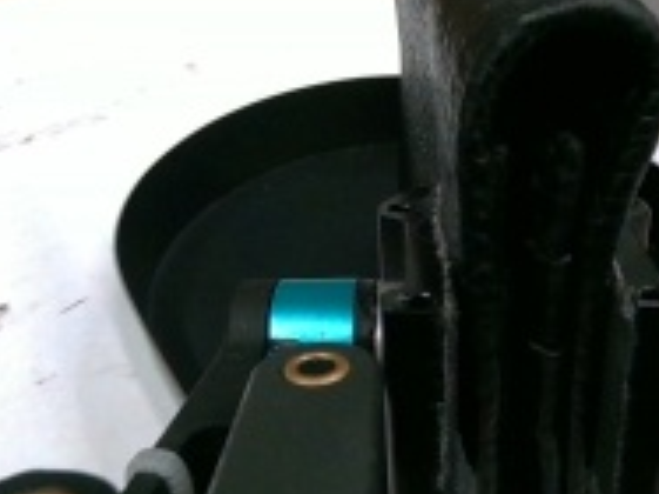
**Question:** whats closer to the camera the spot at pixel (181,12) or the spot at pixel (185,333)
[a] the spot at pixel (185,333) [b] the spot at pixel (181,12)
**Answer:** [a]

**Question:** Please report the distance between the lens and the spot at pixel (530,266).
[a] 79 mm [b] 38 mm [c] 18 mm [d] 163 mm
**Answer:** [a]

**Question:** Estimate the distance from the camera to the spot at pixel (325,234).
[a] 272 mm [b] 127 mm [c] 581 mm [d] 1241 mm
**Answer:** [a]

